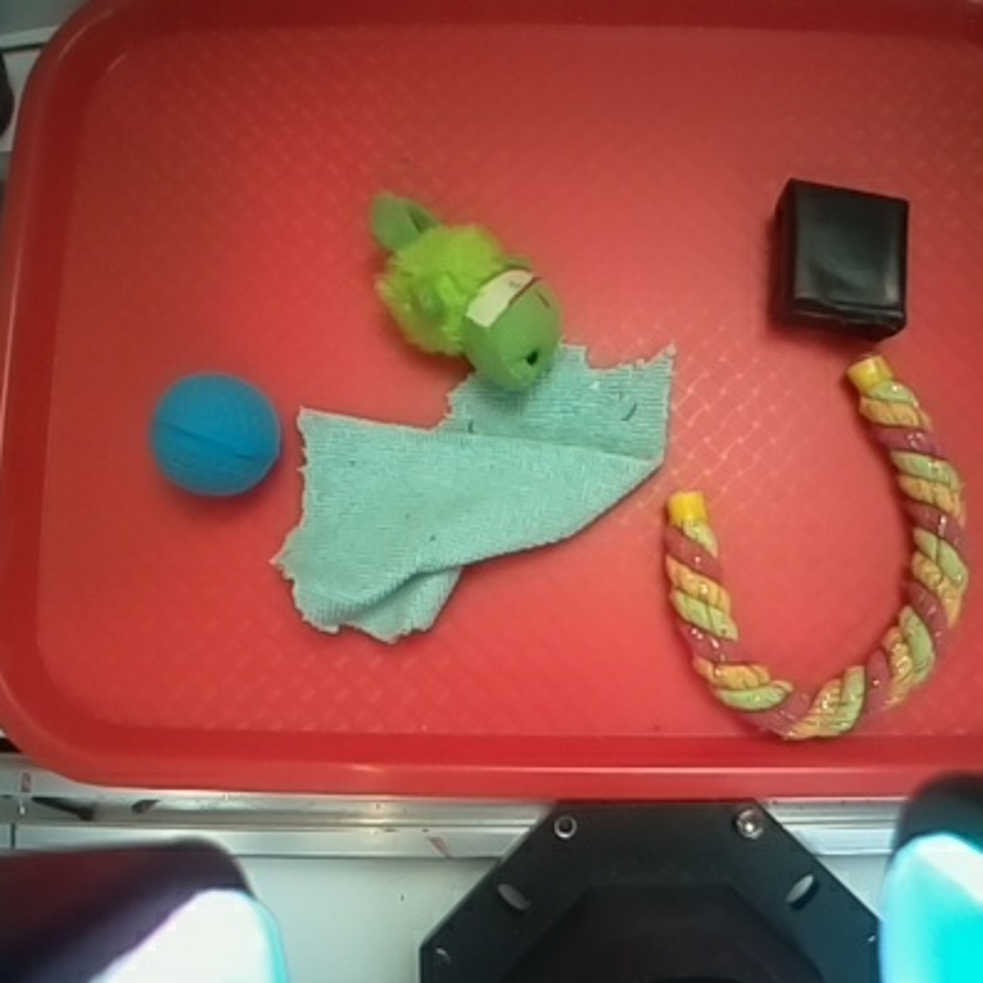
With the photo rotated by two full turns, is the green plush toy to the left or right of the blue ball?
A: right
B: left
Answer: A
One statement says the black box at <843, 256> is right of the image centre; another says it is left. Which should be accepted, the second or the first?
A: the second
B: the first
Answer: B
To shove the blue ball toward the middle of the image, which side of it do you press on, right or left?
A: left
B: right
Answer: A
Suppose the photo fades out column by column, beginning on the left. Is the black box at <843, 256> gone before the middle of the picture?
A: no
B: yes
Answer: A
